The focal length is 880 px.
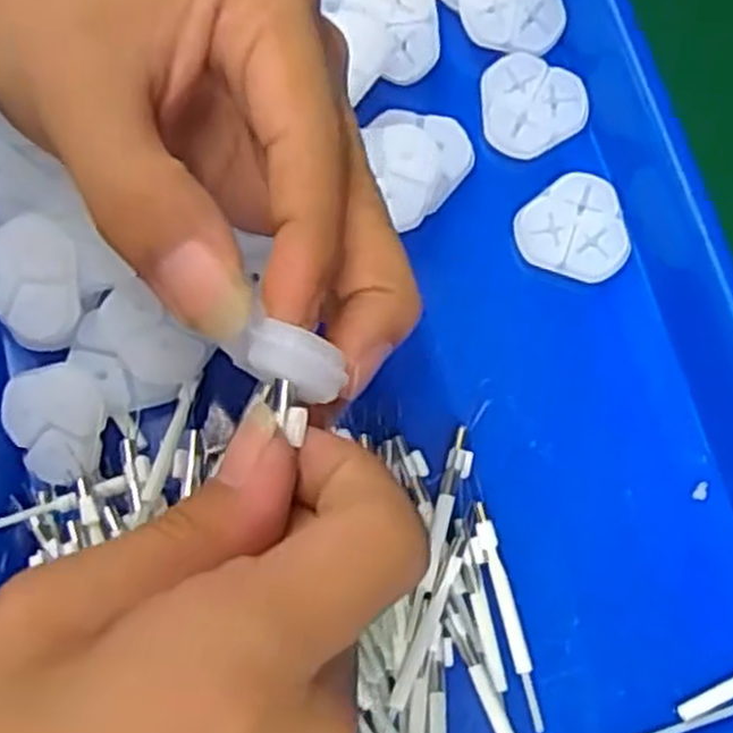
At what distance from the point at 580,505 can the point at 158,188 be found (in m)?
0.17

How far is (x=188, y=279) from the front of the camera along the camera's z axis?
180 millimetres

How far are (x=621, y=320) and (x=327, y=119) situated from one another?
141 millimetres

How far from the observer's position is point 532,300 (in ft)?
0.97

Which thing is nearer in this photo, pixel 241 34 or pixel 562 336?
pixel 241 34

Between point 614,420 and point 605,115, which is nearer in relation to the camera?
point 614,420

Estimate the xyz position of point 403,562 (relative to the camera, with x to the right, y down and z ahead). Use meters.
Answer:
(0.007, 0.035, 0.157)

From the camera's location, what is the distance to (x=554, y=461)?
0.920 feet

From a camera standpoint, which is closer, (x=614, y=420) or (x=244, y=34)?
(x=244, y=34)

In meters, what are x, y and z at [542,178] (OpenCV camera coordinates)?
(0.062, -0.064, 0.305)

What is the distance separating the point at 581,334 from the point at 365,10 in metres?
0.13

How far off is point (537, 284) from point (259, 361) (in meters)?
0.14

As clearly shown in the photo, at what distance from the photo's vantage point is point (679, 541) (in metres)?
0.27

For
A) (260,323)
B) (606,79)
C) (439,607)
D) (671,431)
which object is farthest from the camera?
(606,79)

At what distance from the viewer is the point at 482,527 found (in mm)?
267

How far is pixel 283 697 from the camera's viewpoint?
0.469 ft

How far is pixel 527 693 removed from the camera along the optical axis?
25.5cm

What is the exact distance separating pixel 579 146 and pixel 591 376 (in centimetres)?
8.3

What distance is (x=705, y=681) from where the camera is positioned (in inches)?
10.13

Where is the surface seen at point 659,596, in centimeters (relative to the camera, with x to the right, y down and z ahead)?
(9.2, 7.2, 26.7)

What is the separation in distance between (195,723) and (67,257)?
0.17 meters

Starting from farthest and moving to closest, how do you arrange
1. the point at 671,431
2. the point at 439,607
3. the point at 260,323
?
the point at 671,431 → the point at 439,607 → the point at 260,323

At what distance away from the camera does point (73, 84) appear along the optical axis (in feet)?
0.61
